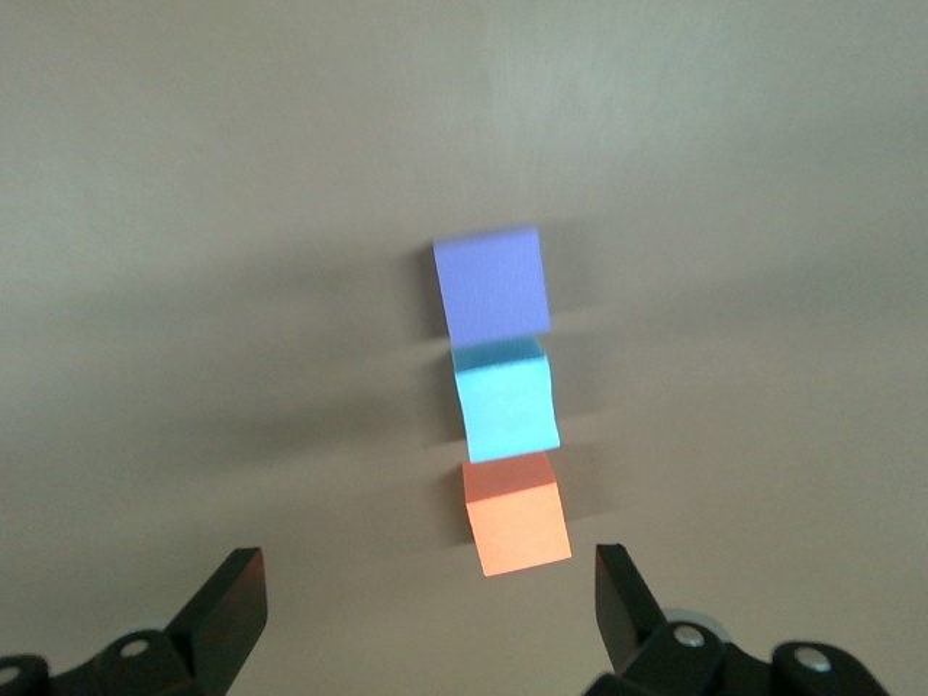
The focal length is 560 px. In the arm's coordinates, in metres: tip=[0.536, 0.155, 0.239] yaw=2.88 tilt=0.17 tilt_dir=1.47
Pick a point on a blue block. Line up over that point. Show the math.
Blue block: at (503, 377)
Where the gripper would land: (439, 339)
Error right in the picture ≈ 0.042 m
Error up in the picture ≈ -0.013 m
Picture right, in the arm's axes = (cos(yaw), sin(yaw)) = (cos(2.88), sin(2.88)) = (-0.966, 0.259)
Picture up, in the arm's axes = (-sin(yaw), cos(yaw)) = (-0.259, -0.966)
Move = error right · picture right + error up · picture up = 0.042 · (-0.966, 0.259) + (-0.013) · (-0.259, -0.966) = (-0.037, 0.023) m
Goal = tip + move = (0.536, 0.155) + (-0.037, 0.023) = (0.499, 0.178) m
Length of the move = √((-0.037)² + 0.023²) = 0.044 m
Lined up to begin with (within 0.02 m)? 0.044 ≥ 0.02, so no
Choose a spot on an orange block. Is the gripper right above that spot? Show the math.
Orange block: at (514, 499)
Where the gripper would land: (439, 339)
Error right in the picture ≈ 0.049 m
Error up in the picture ≈ -0.097 m
Picture right, in the arm's axes = (cos(yaw), sin(yaw)) = (cos(2.88), sin(2.88)) = (-0.966, 0.259)
Picture up, in the arm's axes = (-sin(yaw), cos(yaw)) = (-0.259, -0.966)
Move = error right · picture right + error up · picture up = 0.049 · (-0.966, 0.259) + (-0.097) · (-0.259, -0.966) = (-0.022, 0.106) m
Goal = tip + move = (0.536, 0.155) + (-0.022, 0.106) = (0.514, 0.261) m
Length of the move = √((-0.022)² + 0.106²) = 0.108 m
Lined up (within 0.02 m)? 0.108 ≥ 0.02, so no
